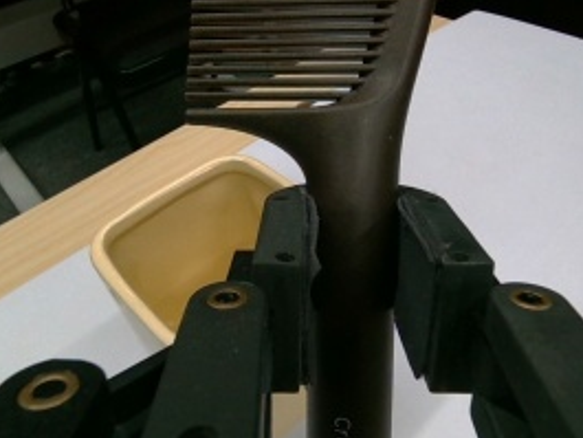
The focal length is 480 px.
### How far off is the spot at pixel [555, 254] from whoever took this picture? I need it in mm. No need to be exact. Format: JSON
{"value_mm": 296}

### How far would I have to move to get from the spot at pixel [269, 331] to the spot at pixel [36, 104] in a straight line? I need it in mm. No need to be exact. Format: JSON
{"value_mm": 1918}

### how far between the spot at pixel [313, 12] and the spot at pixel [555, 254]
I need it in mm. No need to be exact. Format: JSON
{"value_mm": 266}

